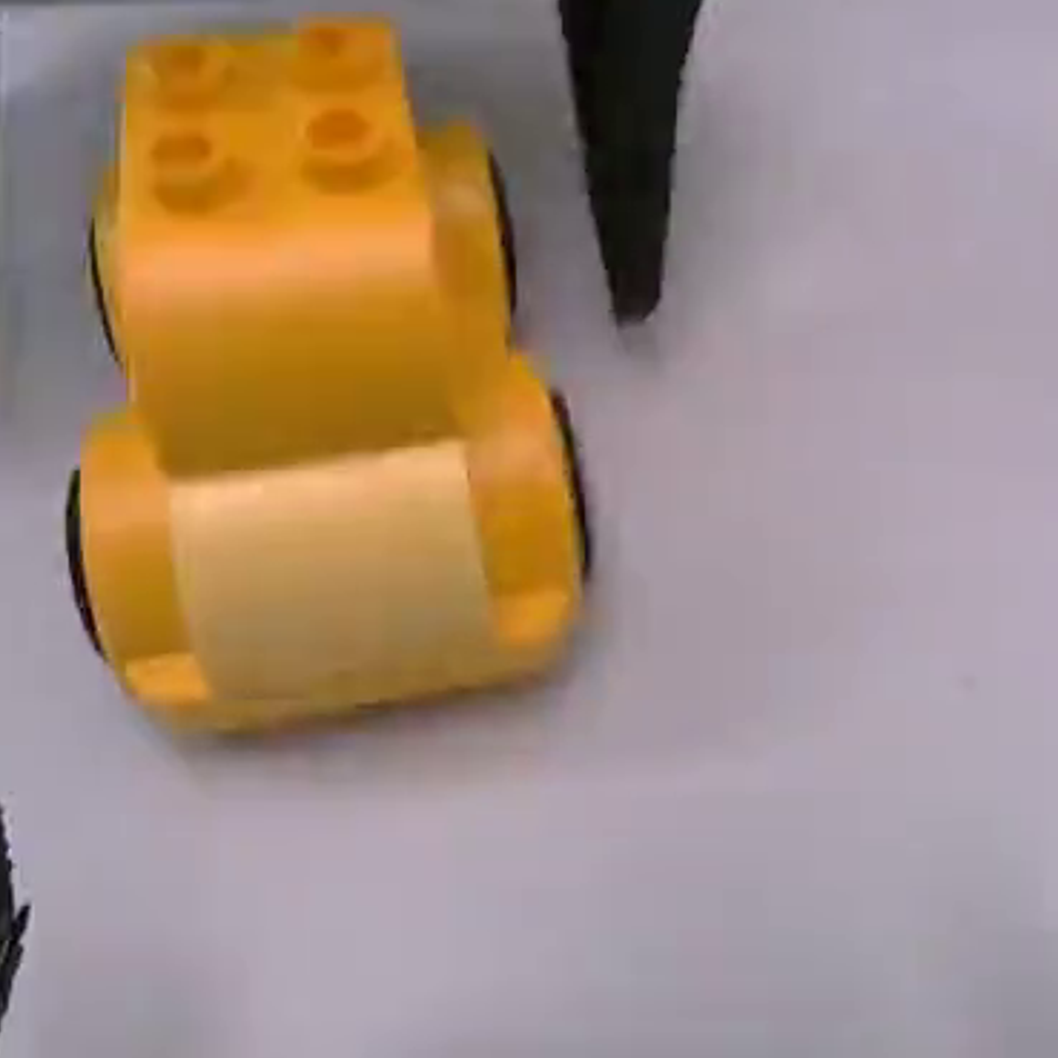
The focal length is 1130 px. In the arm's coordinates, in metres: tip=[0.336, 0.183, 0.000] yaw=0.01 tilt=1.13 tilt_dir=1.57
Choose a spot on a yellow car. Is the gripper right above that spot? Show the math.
Yellow car: pixel (325, 517)
Going straight down, the gripper lands at: (544, 969)
Error right in the picture ≈ -0.024 m
Error up in the picture ≈ 0.036 m
Picture right, in the arm's axes = (cos(yaw), sin(yaw)) = (cos(0.01), sin(0.01)) = (1.000, 0.010)
Picture up, in the arm's axes = (-sin(yaw), cos(yaw)) = (-0.010, 1.000)
Move = error right · picture right + error up · picture up = -0.024 · (1.000, 0.010) + 0.036 · (-0.010, 1.000) = (-0.024, 0.036) m
New position = tip + move = (0.336, 0.183) + (-0.024, 0.036) = (0.312, 0.219) m
Distance to move = √((-0.024)² + 0.036²) = 0.043 m
Lined up (within 0.02 m)? 0.043 ≥ 0.02, so no
